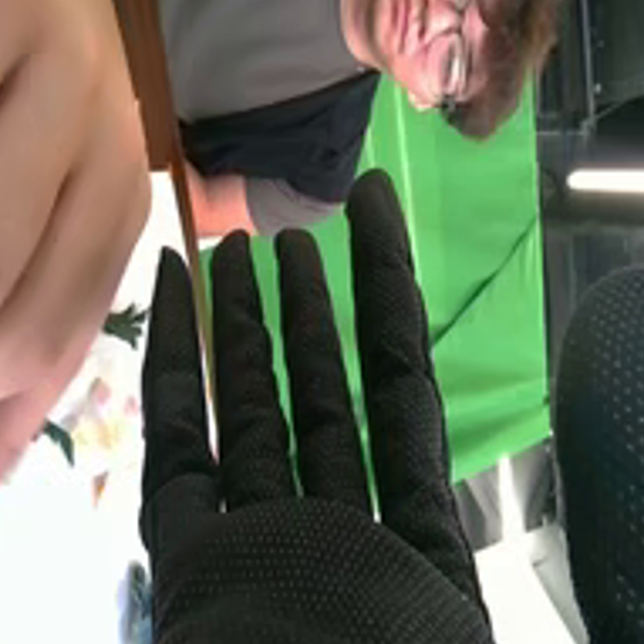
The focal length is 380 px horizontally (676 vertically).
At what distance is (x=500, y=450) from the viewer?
145.3 cm

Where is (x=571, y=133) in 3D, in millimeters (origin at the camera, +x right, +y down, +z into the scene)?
(1328, -567, 2083)

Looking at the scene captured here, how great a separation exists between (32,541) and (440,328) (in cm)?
133.9

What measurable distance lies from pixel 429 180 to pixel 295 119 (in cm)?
78.6

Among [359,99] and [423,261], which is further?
[423,261]

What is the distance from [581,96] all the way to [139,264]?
236.3 centimetres

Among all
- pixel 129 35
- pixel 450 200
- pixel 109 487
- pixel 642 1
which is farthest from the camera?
pixel 642 1

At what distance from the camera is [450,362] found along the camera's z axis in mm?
1407

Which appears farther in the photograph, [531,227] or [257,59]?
[531,227]

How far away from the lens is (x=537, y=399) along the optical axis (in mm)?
1445

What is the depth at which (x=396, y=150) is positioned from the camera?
135.5cm

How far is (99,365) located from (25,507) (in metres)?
0.080

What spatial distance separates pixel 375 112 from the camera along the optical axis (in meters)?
1.342

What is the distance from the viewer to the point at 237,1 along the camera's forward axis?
0.618 m

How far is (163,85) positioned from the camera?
17.46 inches

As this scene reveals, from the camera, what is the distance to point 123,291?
0.289 m

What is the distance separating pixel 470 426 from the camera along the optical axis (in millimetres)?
1429

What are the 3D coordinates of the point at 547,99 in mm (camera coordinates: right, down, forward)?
(1300, -723, 2246)

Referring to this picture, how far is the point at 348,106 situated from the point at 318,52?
0.271 feet

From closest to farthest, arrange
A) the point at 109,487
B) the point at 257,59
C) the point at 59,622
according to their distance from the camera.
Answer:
the point at 59,622 < the point at 109,487 < the point at 257,59

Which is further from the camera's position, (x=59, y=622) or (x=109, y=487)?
(x=109, y=487)

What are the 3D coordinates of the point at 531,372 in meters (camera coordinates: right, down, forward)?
(0.765, 0.105, 1.429)

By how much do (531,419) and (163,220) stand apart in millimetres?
1442
